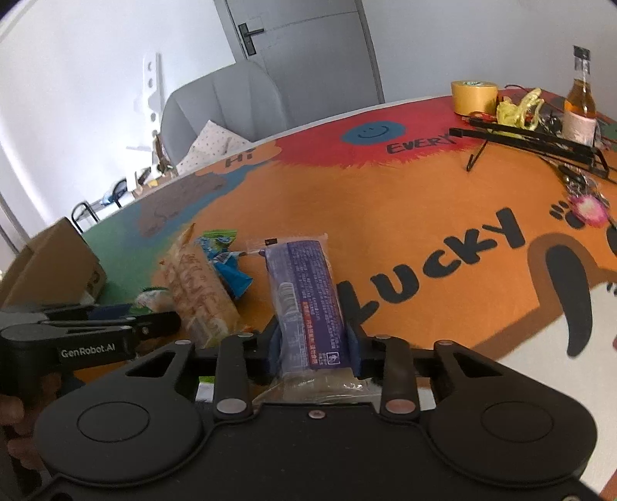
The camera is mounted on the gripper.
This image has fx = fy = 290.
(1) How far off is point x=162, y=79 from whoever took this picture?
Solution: approx. 55.5 in
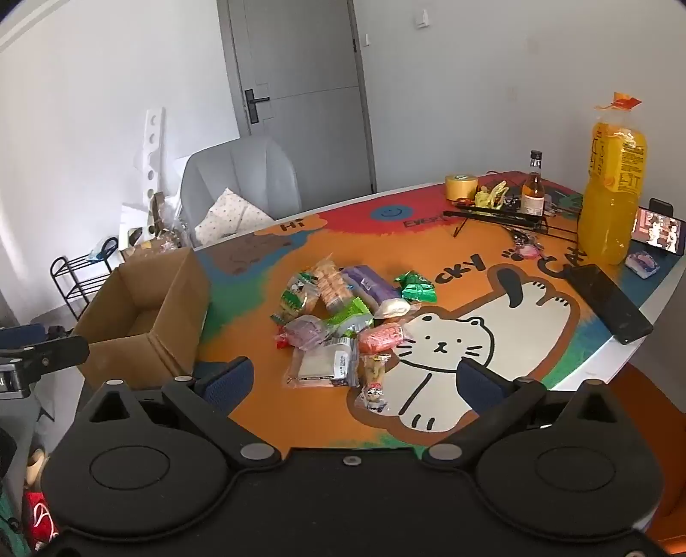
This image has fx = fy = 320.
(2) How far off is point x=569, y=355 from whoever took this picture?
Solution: approx. 12.2 in
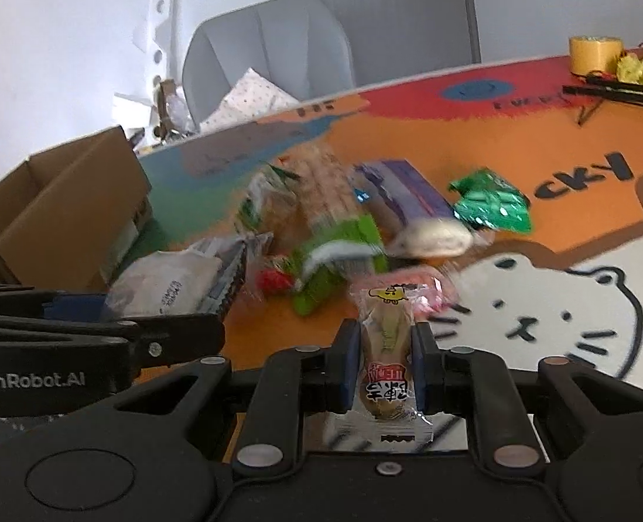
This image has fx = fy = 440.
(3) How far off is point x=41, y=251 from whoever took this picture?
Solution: approx. 10.5 in
